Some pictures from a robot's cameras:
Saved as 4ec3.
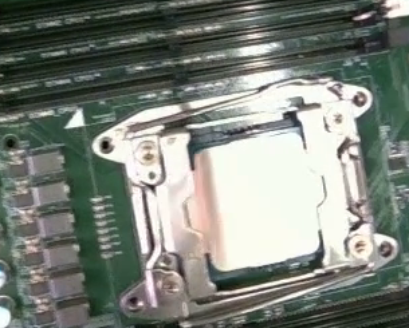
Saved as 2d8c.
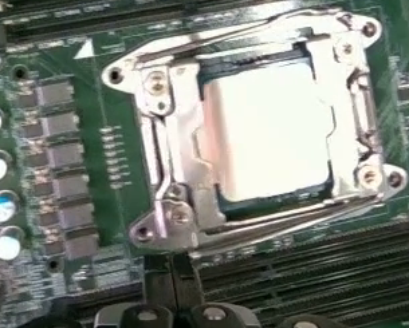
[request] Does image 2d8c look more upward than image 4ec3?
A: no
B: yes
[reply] A
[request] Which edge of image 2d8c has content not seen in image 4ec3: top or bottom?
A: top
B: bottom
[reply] B
